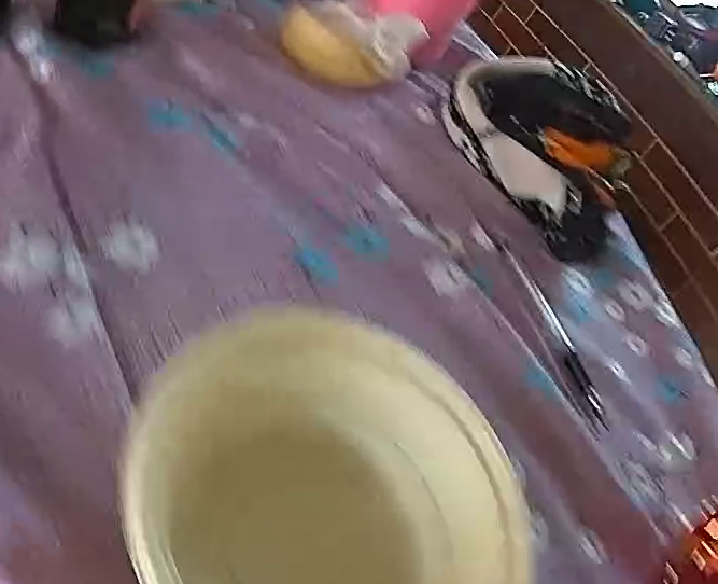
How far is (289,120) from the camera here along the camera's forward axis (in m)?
0.40

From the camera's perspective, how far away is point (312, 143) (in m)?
0.40

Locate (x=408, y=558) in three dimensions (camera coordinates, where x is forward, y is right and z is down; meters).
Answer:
(0.232, 0.021, 0.097)

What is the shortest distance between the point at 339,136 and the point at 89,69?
0.511ft

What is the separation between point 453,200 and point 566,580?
0.24 m

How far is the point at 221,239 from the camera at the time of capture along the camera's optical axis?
310mm

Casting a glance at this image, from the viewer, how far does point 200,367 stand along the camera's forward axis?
0.679 feet

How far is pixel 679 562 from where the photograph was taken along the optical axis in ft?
0.92

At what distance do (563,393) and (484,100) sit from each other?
0.800ft

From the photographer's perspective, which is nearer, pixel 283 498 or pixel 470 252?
pixel 283 498

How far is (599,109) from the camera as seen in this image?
1.594 ft

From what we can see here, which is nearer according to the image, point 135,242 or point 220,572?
point 220,572

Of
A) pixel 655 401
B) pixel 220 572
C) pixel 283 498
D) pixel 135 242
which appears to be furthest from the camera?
pixel 655 401

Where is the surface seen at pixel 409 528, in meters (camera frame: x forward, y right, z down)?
(0.238, 0.021, 0.087)

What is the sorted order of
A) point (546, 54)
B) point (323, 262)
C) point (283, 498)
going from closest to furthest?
point (283, 498) < point (323, 262) < point (546, 54)

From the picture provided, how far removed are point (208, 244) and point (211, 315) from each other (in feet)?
0.14

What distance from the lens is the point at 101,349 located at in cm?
24.1

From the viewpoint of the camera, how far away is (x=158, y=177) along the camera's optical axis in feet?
1.04

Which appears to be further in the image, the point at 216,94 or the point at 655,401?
the point at 655,401

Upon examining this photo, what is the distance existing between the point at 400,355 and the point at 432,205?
189 mm

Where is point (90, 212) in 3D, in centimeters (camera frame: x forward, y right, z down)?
(28.3, -11.8, -4.0)

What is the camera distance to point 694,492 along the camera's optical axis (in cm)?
39.4

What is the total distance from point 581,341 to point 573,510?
0.428ft
